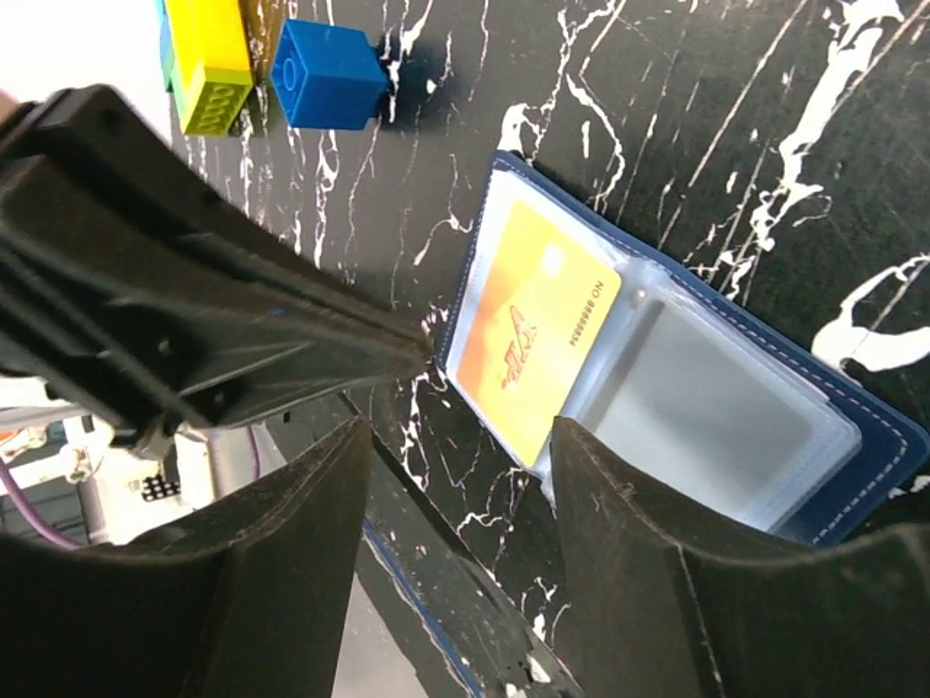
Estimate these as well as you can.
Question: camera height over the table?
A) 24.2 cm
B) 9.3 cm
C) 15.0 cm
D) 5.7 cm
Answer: C

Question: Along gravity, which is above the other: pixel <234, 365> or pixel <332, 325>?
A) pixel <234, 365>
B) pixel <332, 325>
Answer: A

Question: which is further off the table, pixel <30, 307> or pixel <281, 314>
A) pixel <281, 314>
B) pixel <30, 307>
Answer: B

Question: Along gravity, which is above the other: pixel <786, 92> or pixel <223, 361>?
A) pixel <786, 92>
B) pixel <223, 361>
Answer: B

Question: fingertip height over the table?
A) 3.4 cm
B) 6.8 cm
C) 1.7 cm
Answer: B

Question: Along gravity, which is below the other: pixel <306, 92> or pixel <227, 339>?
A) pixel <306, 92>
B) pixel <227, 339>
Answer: A

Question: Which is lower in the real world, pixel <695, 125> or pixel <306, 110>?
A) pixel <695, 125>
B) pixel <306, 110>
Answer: A

